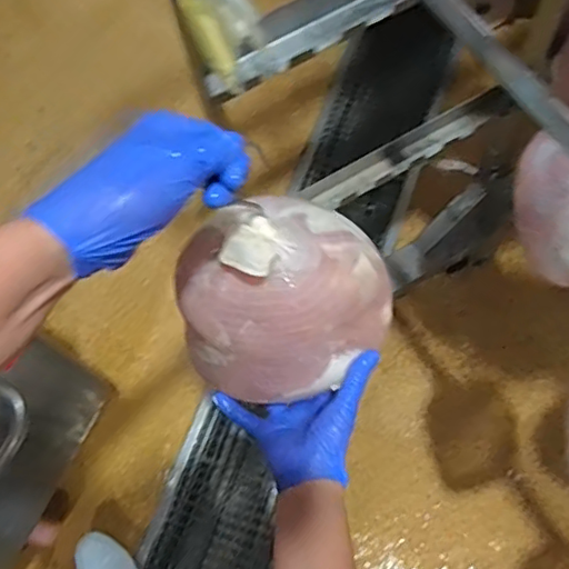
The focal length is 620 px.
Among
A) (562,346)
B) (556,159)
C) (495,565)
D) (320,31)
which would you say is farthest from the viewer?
(562,346)

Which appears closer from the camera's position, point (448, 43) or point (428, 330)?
point (428, 330)

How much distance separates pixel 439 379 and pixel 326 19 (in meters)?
0.904

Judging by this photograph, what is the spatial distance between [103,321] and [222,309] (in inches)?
39.80

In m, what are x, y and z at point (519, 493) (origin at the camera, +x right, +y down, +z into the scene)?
(0.469, 0.419, 1.227)

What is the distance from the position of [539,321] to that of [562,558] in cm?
47.4

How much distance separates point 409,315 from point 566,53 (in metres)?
0.725

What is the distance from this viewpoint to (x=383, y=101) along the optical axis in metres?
1.718

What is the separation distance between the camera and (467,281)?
1.404 m

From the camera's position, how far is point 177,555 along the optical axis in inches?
51.21

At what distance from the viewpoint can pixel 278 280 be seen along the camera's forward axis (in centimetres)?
48.9

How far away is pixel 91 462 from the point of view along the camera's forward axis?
133.2cm

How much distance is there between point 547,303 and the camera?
52.56 inches

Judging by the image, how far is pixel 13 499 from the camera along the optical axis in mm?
1012

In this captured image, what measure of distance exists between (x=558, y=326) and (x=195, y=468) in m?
0.836

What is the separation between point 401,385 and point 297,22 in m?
0.890

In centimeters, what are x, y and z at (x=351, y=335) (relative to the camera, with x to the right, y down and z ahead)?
(5.8, 4.3, 53.2)

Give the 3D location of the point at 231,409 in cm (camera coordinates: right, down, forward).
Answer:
(-5.1, 12.2, 60.4)

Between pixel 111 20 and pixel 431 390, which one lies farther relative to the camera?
pixel 111 20

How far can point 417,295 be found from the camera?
56.92 inches

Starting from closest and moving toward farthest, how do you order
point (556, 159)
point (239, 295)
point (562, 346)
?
point (239, 295) → point (556, 159) → point (562, 346)

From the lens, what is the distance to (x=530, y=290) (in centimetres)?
134.9
